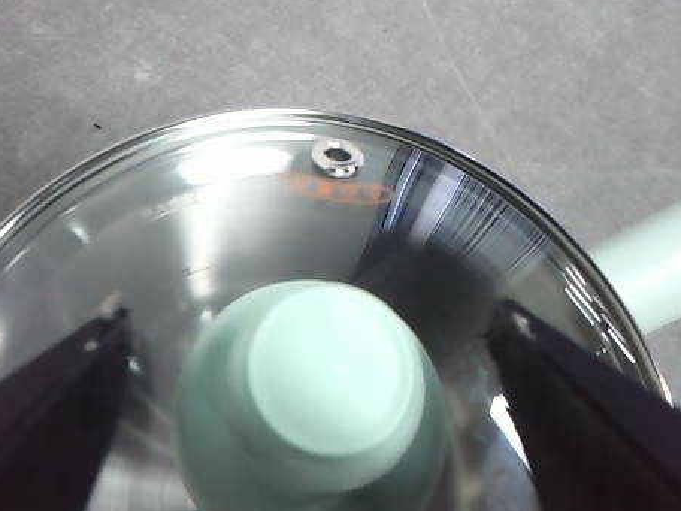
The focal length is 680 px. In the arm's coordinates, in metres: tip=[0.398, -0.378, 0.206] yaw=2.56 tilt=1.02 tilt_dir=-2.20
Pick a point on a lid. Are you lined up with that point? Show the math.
Lid: at (272, 206)
Going straight down, the gripper lands at: (318, 325)
Offset right in the picture ≈ -0.009 m
Offset up in the picture ≈ 0.039 m
Picture right, in the arm's axes = (cos(yaw), sin(yaw)) = (cos(2.56), sin(2.56)) = (-0.836, 0.549)
Picture up, in the arm's axes = (-sin(yaw), cos(yaw)) = (-0.549, -0.836)
Move = offset right × picture right + offset up × picture up = -0.009 × (-0.836, 0.549) + 0.039 × (-0.549, -0.836) = (-0.014, -0.038) m
Target = tip + move = (0.398, -0.378) + (-0.014, -0.038) = (0.384, -0.416) m
Distance to move = √((-0.014)² + (-0.038)²) = 0.040 m
Lined up (within 0.02 m)? 0.040 ≥ 0.02, so no
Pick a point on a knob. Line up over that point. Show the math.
Knob: at (324, 387)
Going straight down, the gripper lands at: (318, 325)
Offset right in the picture ≈ -0.001 m
Offset up in the picture ≈ -0.017 m
Picture right, in the arm's axes = (cos(yaw), sin(yaw)) = (cos(2.56), sin(2.56)) = (-0.836, 0.549)
Picture up, in the arm's axes = (-sin(yaw), cos(yaw)) = (-0.549, -0.836)
Move = offset right × picture right + offset up × picture up = -0.001 × (-0.836, 0.549) + (-0.017) × (-0.549, -0.836) = (0.010, 0.014) m
Target = tip + move = (0.398, -0.378) + (0.010, 0.014) = (0.408, -0.364) m
Distance to move = √(0.010² + 0.014²) = 0.017 m
Lined up to begin with (within 0.02 m)? 0.017 < 0.02, so yes
